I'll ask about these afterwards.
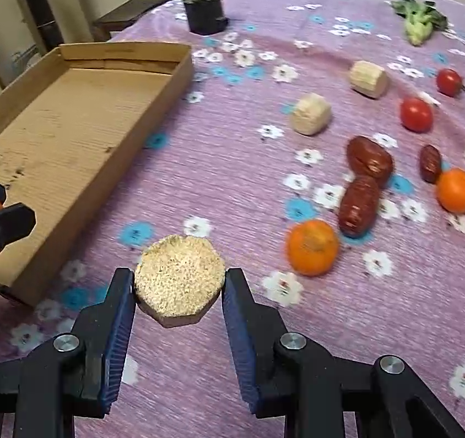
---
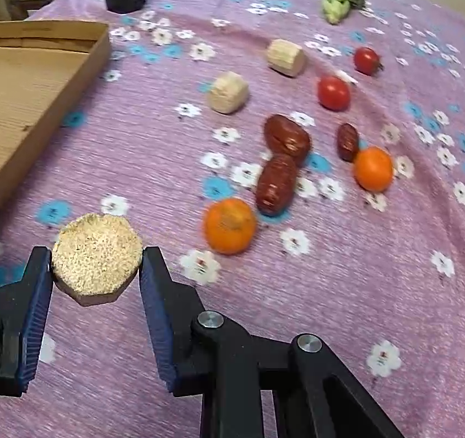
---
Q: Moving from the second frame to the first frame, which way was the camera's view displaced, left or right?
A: left
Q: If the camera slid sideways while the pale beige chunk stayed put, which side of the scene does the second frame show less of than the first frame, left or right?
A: left
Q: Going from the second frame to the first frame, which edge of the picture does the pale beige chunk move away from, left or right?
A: left
